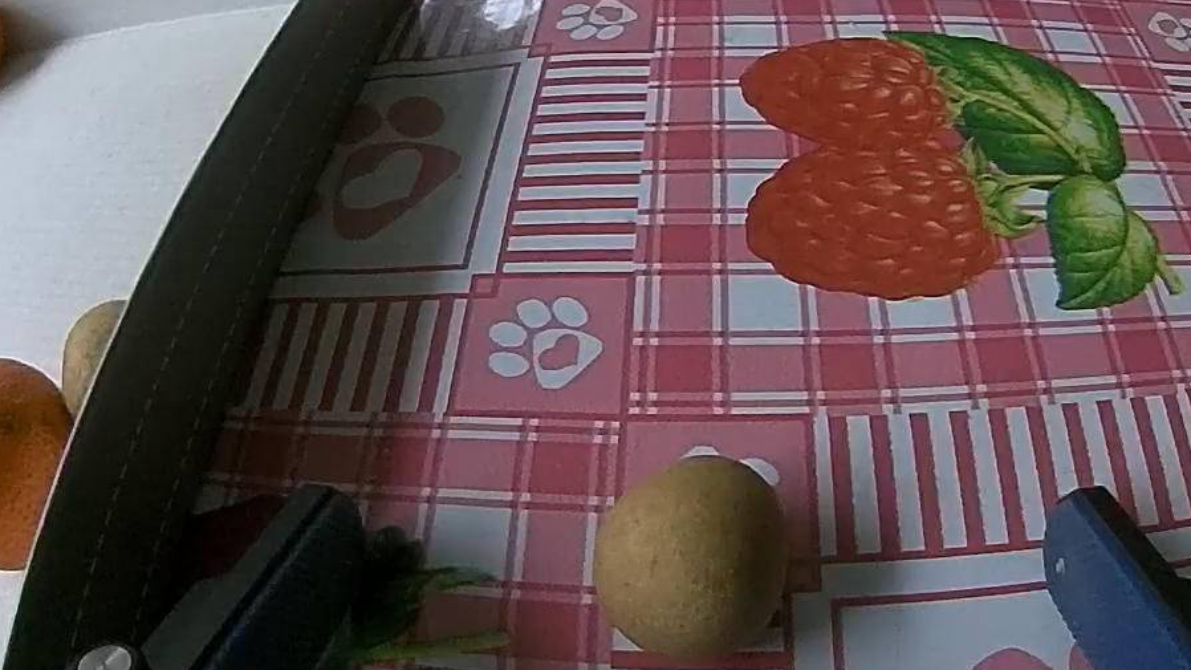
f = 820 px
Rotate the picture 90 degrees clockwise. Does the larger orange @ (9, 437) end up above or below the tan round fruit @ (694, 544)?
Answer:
above
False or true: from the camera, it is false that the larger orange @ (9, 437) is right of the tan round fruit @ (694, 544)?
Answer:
true
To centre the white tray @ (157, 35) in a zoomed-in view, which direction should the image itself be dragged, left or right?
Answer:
right
